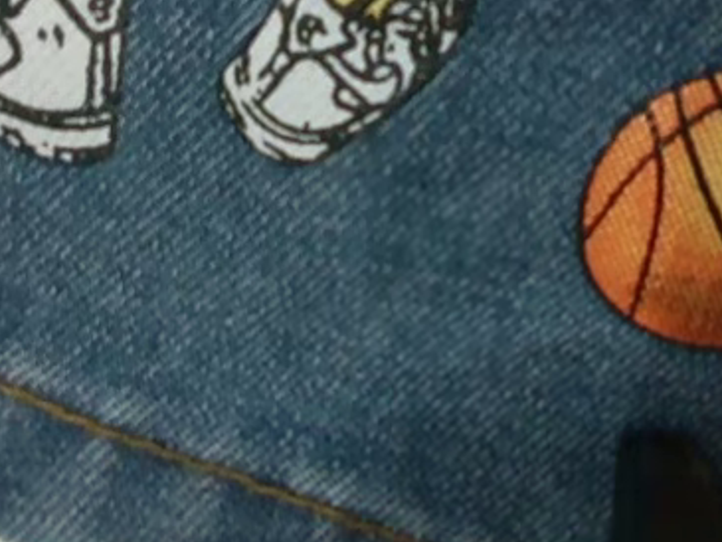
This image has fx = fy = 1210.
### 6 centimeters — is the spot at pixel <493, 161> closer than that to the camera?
No

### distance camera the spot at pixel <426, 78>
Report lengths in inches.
4.3 inches

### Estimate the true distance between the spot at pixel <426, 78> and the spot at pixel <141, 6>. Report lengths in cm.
2.7 centimeters

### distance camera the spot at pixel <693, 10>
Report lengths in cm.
10.6 centimeters

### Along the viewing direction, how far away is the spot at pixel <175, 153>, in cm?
11.5 centimeters

